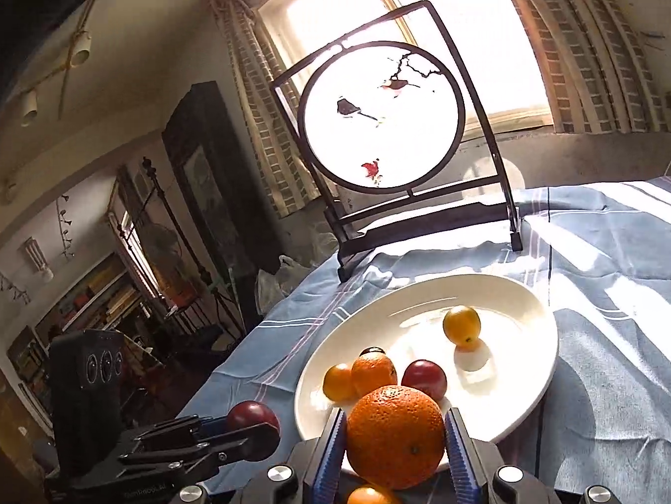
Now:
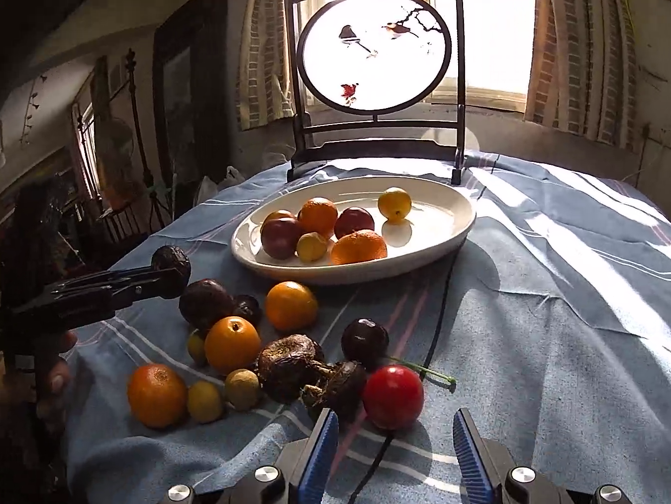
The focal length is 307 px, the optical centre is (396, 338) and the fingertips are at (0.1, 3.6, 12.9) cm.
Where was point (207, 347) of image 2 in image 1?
out of view
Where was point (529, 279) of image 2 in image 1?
[627, 413]
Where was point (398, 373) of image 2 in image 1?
out of view
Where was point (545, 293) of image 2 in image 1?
[646, 434]
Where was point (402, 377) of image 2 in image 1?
out of view
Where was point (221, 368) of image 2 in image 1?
out of view
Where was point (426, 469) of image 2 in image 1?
out of view
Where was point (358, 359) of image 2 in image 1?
out of view
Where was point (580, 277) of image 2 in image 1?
out of view
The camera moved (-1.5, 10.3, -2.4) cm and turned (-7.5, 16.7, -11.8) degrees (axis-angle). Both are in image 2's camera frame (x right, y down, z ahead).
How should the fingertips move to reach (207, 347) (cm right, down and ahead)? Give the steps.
Same point in image 1: out of view, so can't triangulate
Estimated depth: about 16.4 cm
Right of the camera: about -11.7 cm
Down from the camera: about 0.6 cm
Offset = (right, down, depth) - fingertips = (-11.7, 0.6, 16.4) - (0.1, 3.6, 12.9) = (-11.8, -3.0, 3.5) cm
Is that point where the fingertips would close? no
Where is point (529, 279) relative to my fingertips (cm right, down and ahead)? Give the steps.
Same point in image 1: (627, 413)
Lens distortion: too large to triangulate
Estimated depth: about 23.6 cm
Right of the camera: about 11.2 cm
Down from the camera: about -5.0 cm
Offset = (right, down, depth) - fingertips = (11.2, -5.0, 23.6) - (0.1, 3.6, 12.9) = (11.1, -8.6, 10.7) cm
Is that point where the fingertips would close? no
